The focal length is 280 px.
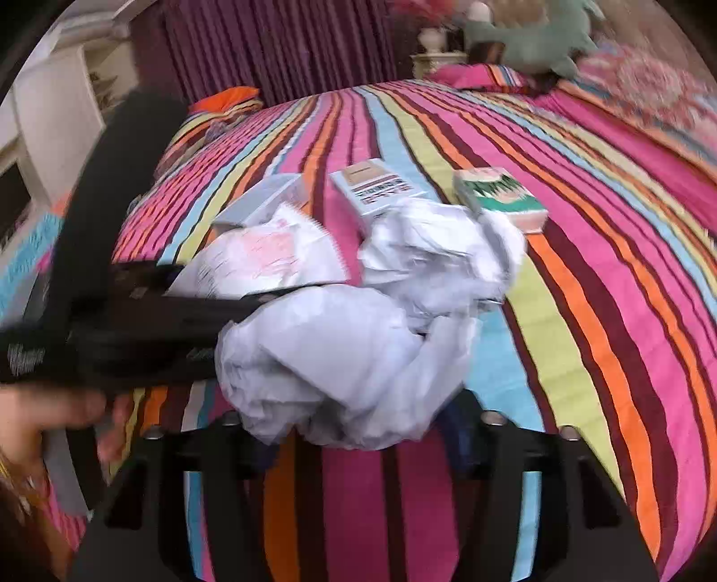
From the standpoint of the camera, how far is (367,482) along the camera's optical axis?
0.322ft

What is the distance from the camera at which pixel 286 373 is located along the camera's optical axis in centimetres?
7.2

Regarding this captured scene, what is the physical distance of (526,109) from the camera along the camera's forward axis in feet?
1.511

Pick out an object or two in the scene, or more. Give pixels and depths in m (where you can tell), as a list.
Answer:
- crumpled white paper ball [340,358]: 0.074 m
- plush toy [533,40]

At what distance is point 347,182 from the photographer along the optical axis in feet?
0.684

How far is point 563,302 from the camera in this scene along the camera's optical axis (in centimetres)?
13.5

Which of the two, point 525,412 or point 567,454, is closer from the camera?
point 567,454

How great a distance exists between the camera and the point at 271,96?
2.044m

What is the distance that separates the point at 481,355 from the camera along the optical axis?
0.128 m

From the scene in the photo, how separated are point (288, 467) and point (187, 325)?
3.13 inches

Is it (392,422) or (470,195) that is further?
(470,195)

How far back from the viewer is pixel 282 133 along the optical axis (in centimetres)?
51.8

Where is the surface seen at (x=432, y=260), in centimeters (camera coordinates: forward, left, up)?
(10.8, -2.8, 1.4)

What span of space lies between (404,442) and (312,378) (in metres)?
0.066

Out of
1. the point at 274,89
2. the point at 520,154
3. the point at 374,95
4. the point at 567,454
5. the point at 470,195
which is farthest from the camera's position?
the point at 274,89

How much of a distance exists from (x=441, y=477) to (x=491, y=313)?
91 millimetres

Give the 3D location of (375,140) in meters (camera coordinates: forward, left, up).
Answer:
(0.356, -0.018, 0.224)

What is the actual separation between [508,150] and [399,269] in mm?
309
